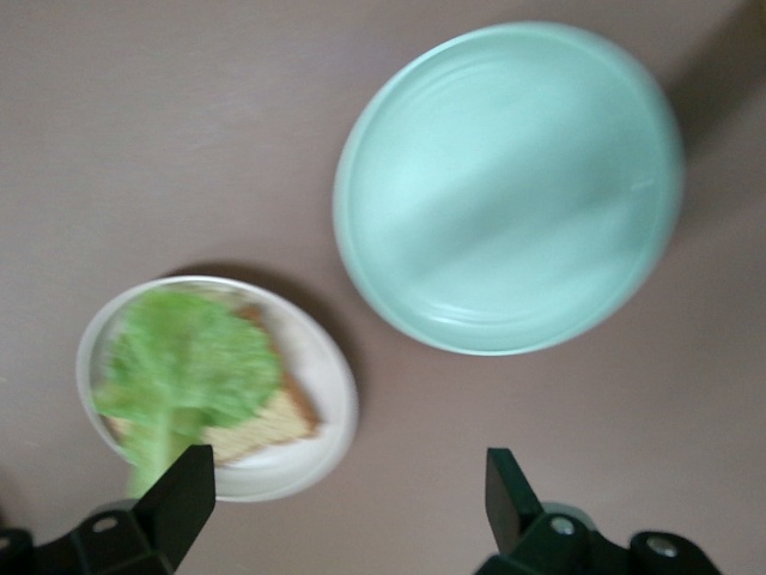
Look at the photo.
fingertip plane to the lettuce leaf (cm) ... 15
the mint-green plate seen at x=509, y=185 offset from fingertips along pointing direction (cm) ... 14
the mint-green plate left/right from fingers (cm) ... 9 to the right
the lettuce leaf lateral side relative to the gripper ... left
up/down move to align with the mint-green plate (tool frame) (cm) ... 11 up
